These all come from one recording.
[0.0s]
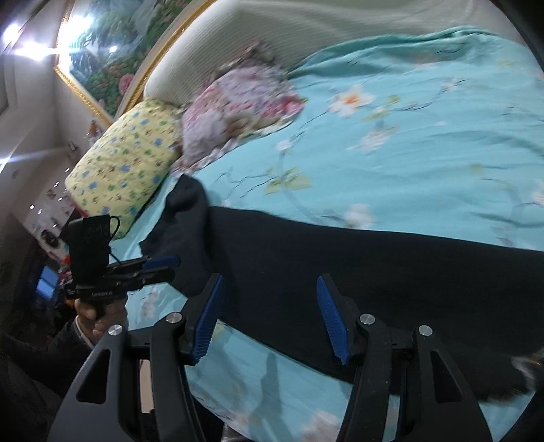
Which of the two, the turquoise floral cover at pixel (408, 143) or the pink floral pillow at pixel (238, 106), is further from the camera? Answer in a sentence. Between the turquoise floral cover at pixel (408, 143) and the pink floral pillow at pixel (238, 106), the object deeper in the scene is the pink floral pillow.
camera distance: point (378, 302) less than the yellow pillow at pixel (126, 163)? Yes
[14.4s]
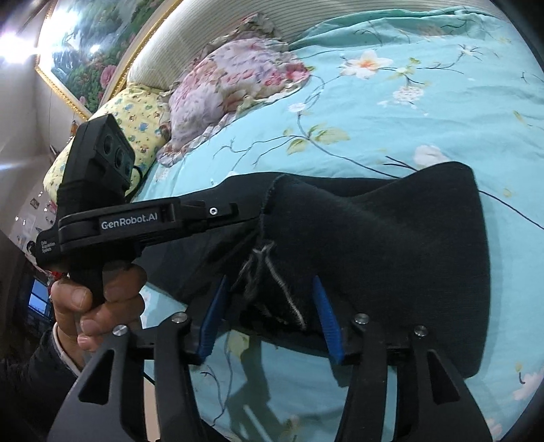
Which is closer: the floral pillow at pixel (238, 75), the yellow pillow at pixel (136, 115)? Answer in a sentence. Depth-wise, of the floral pillow at pixel (238, 75) and the yellow pillow at pixel (136, 115), the nearer is the floral pillow.
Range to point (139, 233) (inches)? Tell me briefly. Point (139, 233) is at a depth of 3.6 in.
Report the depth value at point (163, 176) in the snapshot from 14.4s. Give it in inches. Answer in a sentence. The photo places point (163, 176) in the snapshot from 14.4s at a depth of 20.1 in.
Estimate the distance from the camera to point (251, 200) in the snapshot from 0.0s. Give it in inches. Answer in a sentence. Looking through the camera, point (251, 200) in the snapshot from 0.0s is about 13.7 in away.
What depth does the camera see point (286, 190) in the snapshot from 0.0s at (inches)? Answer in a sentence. The depth of point (286, 190) in the snapshot from 0.0s is 12.2 in.
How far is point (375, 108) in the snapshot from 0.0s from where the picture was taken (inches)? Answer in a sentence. Looking through the camera, point (375, 108) in the snapshot from 0.0s is about 11.5 in away.
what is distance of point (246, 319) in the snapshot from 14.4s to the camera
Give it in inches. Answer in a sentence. The camera sees point (246, 319) in the snapshot from 14.4s at a depth of 6.0 in.
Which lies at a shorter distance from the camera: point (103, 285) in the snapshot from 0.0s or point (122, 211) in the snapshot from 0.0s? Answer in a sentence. Between point (103, 285) in the snapshot from 0.0s and point (122, 211) in the snapshot from 0.0s, the one more in the foreground is point (103, 285) in the snapshot from 0.0s.
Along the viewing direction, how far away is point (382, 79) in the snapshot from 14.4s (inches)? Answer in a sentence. From where the picture was taken, point (382, 79) in the snapshot from 14.4s is about 9.1 in away.
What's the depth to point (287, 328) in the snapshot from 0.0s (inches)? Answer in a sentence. Looking through the camera, point (287, 328) in the snapshot from 0.0s is about 7.2 in away.
